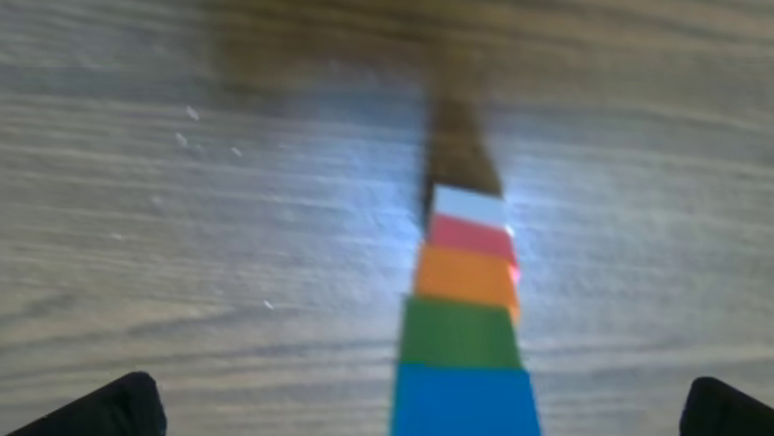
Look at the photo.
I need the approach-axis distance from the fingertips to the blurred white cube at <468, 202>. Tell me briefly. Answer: 101 mm or so.
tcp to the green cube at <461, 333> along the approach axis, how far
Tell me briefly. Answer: Roughly 24 mm ahead of the tips.
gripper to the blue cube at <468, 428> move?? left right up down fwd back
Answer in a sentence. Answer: Head 8 mm to the right, 4 mm down and 2 mm back.
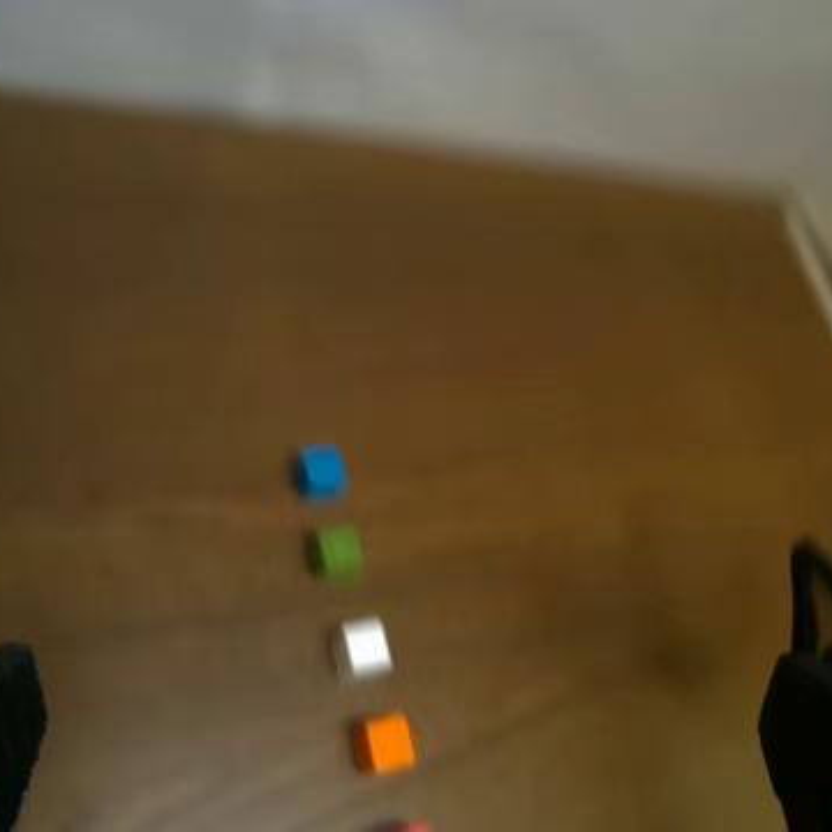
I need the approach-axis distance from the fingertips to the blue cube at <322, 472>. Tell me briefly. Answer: 374 mm or so.
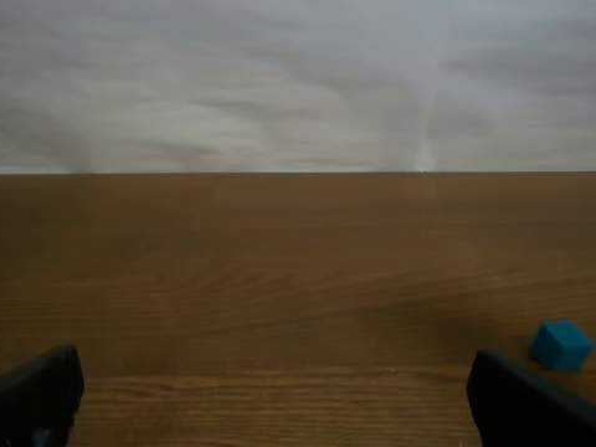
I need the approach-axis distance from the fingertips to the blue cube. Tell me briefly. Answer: 173 mm or so.
